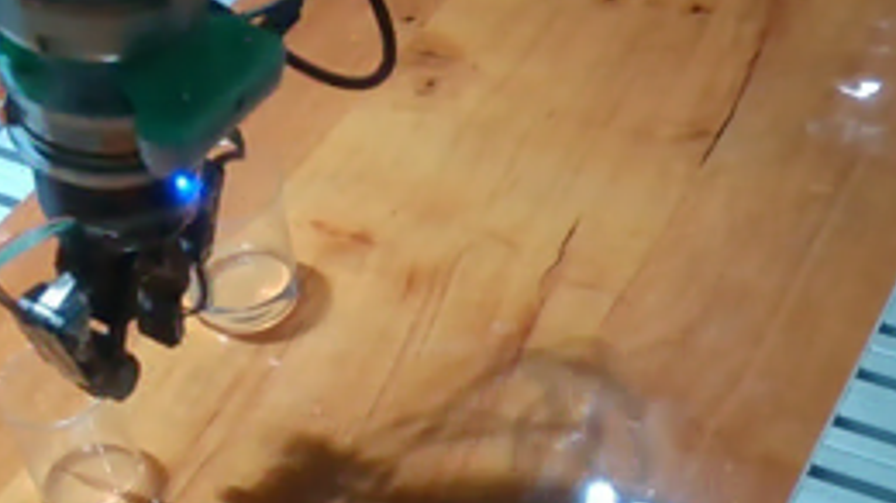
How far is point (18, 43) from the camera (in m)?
0.630
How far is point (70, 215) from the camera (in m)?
0.720
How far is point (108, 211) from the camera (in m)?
0.714
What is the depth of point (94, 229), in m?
0.724
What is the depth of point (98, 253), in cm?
73.6
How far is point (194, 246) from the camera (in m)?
0.836
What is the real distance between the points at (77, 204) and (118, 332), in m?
0.101
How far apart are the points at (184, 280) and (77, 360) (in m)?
0.087
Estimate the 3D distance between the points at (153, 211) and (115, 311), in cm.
7.7
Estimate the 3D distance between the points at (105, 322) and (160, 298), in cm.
6.2
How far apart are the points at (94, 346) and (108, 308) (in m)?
0.021
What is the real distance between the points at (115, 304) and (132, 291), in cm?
1.1
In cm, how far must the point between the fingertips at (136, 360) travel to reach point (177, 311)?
3.6
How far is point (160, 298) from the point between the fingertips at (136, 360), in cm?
3.9
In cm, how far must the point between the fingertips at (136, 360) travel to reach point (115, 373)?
4.0
